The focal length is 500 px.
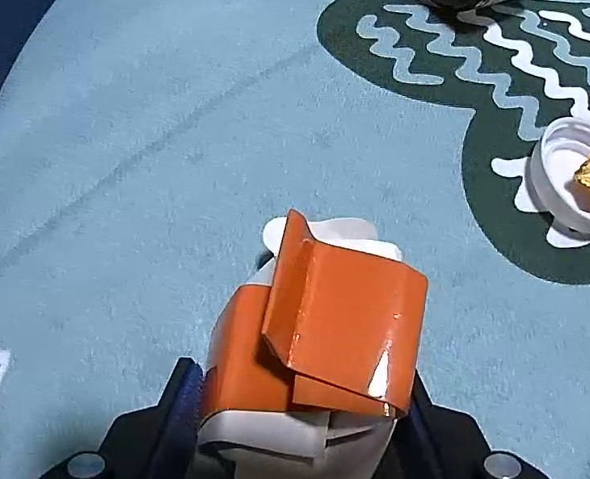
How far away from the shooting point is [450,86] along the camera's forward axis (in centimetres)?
16.9

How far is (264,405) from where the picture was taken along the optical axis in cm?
9.9

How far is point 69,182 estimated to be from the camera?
0.493 ft

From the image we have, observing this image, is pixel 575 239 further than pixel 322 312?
Yes

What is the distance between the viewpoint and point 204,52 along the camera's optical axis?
17.3cm

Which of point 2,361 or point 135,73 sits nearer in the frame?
point 2,361

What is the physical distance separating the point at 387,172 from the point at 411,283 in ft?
0.193

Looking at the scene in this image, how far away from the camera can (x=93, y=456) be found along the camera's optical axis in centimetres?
7.4

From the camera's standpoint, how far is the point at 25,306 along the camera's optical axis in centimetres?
13.3

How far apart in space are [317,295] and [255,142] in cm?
7.1

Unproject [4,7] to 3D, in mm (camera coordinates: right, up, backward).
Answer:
(-191, 155, -264)

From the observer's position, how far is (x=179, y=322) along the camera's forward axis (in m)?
0.132

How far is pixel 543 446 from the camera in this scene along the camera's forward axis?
0.389 feet

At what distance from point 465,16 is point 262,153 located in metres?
0.110

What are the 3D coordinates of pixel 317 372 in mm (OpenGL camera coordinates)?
(4, -26, -95)

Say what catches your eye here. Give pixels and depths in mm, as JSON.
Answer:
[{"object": "round table", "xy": [133, 123], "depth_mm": 159}]

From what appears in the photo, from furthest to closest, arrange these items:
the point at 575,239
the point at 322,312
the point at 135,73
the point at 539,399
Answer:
1. the point at 135,73
2. the point at 575,239
3. the point at 539,399
4. the point at 322,312

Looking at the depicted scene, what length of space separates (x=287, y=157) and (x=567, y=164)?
0.305 feet
